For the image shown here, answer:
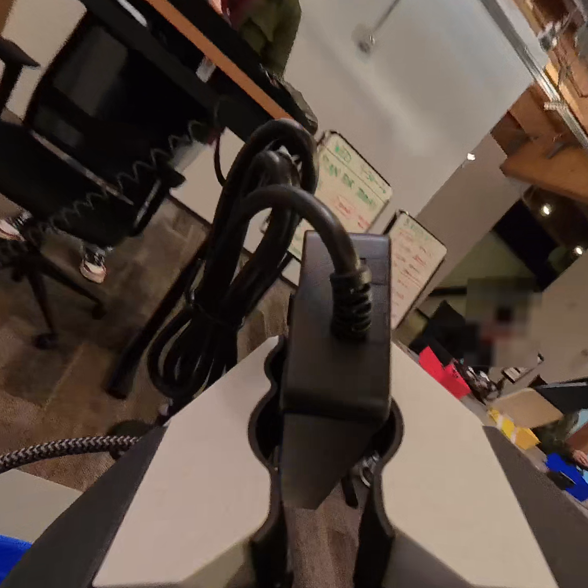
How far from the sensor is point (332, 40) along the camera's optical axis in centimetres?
400.8

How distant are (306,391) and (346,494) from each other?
2.311m

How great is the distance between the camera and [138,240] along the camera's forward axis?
10.400ft

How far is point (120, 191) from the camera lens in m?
1.929

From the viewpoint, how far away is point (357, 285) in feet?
0.305

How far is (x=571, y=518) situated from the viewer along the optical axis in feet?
0.209

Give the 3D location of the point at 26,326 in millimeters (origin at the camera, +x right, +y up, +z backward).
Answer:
(-1026, -151, -1759)

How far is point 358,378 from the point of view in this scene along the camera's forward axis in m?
0.092

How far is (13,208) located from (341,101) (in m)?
2.800

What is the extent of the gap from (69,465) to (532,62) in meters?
4.632

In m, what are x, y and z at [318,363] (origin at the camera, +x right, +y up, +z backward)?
(0.006, -0.016, -0.094)

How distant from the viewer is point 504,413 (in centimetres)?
217.4

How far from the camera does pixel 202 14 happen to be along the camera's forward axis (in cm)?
126.3

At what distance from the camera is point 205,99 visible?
4.364 ft

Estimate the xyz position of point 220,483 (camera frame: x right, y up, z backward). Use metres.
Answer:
(-0.013, -0.035, -0.075)
